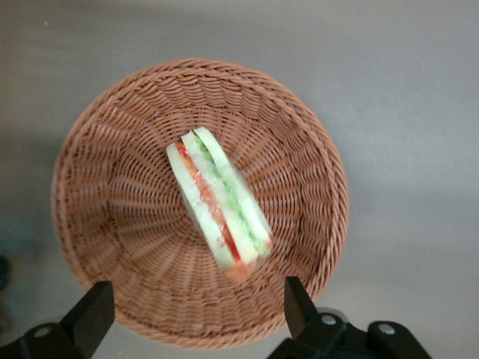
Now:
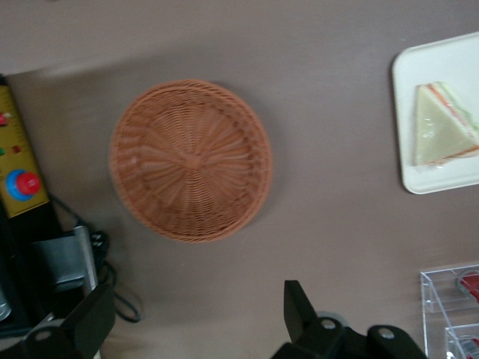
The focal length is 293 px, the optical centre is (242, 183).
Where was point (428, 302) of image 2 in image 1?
out of view
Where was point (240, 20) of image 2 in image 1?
[363, 17]
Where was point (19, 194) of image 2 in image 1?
out of view
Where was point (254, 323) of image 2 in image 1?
out of view
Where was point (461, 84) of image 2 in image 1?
out of view
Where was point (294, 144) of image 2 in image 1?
[368, 233]
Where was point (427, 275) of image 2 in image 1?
out of view
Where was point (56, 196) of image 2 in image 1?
out of view
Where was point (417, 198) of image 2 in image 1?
out of view
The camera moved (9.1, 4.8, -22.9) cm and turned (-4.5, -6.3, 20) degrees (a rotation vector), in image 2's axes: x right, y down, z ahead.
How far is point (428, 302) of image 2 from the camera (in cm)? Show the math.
In image 1: out of view, so can't triangulate
Estimated depth ≈ 61.6 cm
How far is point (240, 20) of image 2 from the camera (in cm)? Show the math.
In image 1: (363, 17)
Lens distortion: small
Without the rotation = (363, 17) rotated by (4.5, 6.3, -20) degrees = (334, -64)
Parallax in x = 334 - 240 = 94 px
Pixels from centre = 334 - 242 = 92 px
Depth = (focal length · move right - pixels from centre · move ahead) / parallax = (293 · 9.1 - 92 · (-22.9)) / 94 = (2666.3 - (-2106.8)) / 94 = 4773.1 / 94 = 50.8 cm
